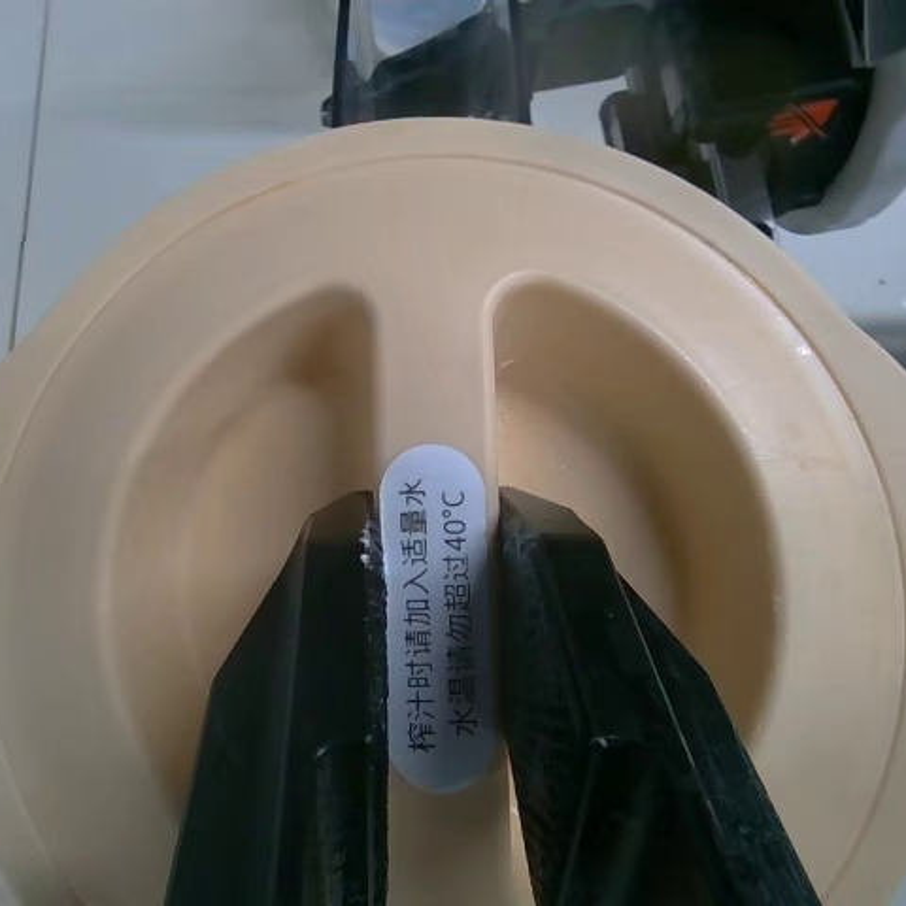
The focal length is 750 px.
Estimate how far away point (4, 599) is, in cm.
9.2
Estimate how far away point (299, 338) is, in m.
0.108
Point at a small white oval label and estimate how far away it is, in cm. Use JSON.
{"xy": [433, 614], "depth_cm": 8.7}
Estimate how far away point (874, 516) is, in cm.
9.3
